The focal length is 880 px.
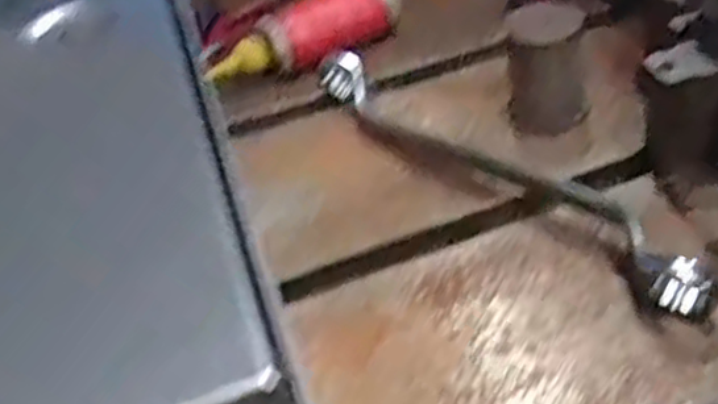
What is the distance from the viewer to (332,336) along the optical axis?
421 millimetres

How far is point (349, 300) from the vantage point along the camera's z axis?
439 millimetres

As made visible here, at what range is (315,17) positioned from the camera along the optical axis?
58.1 cm

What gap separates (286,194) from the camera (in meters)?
0.51

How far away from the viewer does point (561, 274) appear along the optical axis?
0.42m

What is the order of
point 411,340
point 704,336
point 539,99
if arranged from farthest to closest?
1. point 539,99
2. point 411,340
3. point 704,336

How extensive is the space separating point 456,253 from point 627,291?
0.302ft

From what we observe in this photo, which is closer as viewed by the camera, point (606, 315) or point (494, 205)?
point (606, 315)

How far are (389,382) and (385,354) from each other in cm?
1.6

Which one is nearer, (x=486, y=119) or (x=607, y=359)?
(x=607, y=359)

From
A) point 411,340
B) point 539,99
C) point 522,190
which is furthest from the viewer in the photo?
point 539,99

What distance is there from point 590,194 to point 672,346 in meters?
0.09

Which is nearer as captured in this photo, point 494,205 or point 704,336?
point 704,336

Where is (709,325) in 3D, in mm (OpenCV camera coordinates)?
(156, 56, 374)

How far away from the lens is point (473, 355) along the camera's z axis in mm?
396

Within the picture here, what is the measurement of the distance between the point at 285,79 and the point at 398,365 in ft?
0.78

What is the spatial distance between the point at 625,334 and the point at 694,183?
110 mm

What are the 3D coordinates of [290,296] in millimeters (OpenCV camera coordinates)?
(-34, 49, 463)

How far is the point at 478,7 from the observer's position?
73.2 centimetres

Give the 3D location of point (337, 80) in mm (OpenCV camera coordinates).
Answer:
(-12, -77, 567)

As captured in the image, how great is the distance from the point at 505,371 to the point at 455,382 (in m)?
0.02

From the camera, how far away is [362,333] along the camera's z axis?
420 millimetres

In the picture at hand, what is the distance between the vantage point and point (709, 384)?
35.5 cm
